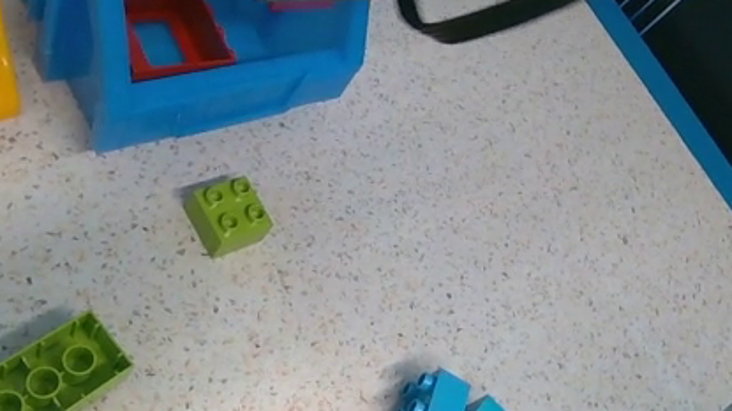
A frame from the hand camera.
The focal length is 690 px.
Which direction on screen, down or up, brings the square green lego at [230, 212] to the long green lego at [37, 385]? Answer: Down
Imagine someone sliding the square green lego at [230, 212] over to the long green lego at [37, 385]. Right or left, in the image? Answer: Left
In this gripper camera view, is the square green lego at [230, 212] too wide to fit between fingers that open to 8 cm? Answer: Nope
